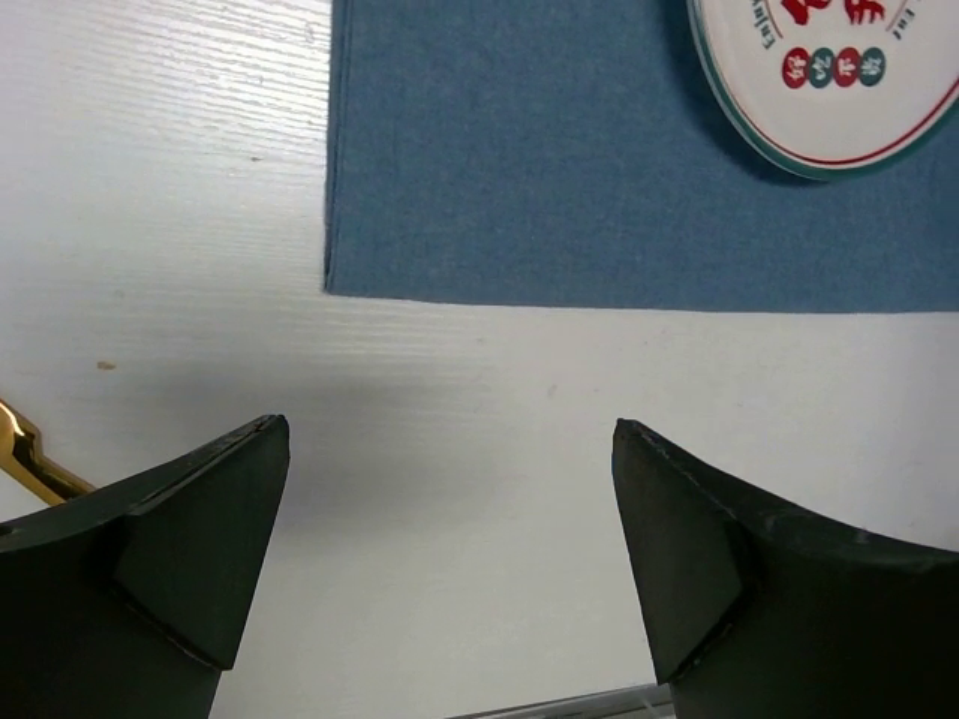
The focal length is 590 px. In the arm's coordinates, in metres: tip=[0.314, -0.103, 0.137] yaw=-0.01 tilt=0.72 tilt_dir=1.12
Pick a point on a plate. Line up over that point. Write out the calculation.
Plate: pixel (833, 86)
Spot straight below the gripper: (360, 340)
Error right in the image: about 0.240 m
Error up in the image: about 0.117 m
Image right, in the arm's axes = (cos(yaw), sin(yaw)) = (cos(-0.01), sin(-0.01)) = (1.000, -0.010)
Image up, in the arm's axes = (-sin(yaw), cos(yaw)) = (0.010, 1.000)
Move = error right * image right + error up * image up = 0.240 * (1.000, -0.010) + 0.117 * (0.010, 1.000) = (0.241, 0.115) m
Goal = tip + move = (0.314, -0.103) + (0.241, 0.115) = (0.555, 0.012) m
Distance to move = sqrt(0.241^2 + 0.115^2) = 0.267 m
Already lined up (within 0.02 m)? 0.267 >= 0.02, so no
